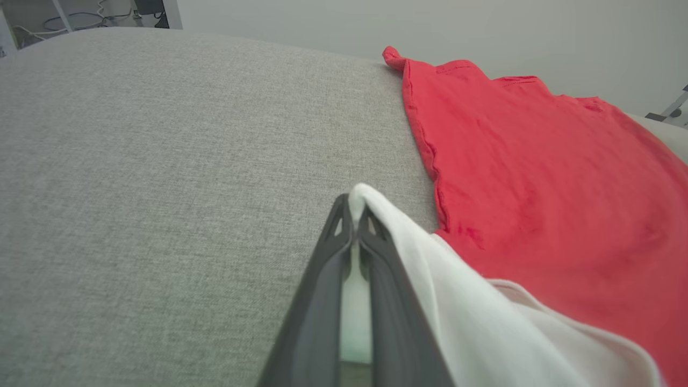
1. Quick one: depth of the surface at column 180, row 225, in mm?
131
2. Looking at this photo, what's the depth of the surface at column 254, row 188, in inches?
6
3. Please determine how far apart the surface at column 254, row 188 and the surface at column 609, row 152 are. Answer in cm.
32
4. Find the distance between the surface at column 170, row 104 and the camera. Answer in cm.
19
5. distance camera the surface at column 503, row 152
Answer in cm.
21
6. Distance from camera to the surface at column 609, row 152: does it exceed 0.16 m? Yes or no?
Yes.
